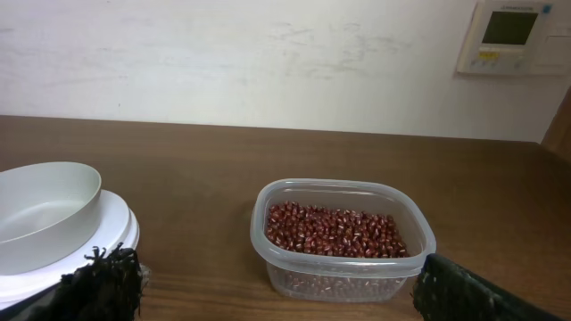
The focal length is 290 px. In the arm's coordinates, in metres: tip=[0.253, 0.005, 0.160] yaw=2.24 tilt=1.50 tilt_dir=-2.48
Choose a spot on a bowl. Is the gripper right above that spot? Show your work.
Bowl: pixel (48, 190)
Spot straight below the gripper: below the image
Gap right in the image: about -0.246 m
Gap up in the image: about 0.184 m
Image right, in the arm's axes = (cos(yaw), sin(yaw)) = (cos(2.24), sin(2.24)) = (-0.620, 0.784)
Image up, in the arm's axes = (-sin(yaw), cos(yaw)) = (-0.784, -0.620)
Move = gap right * image right + gap up * image up = -0.246 * (-0.620, 0.784) + 0.184 * (-0.784, -0.620) = (0.008, -0.307) m
Target = tip + move = (0.253, 0.005) + (0.008, -0.307) = (0.261, -0.302) m
Length of the move = sqrt(0.008^2 + (-0.307)^2) = 0.307 m
Lined up (within 0.02 m)? 0.307 >= 0.02, so no
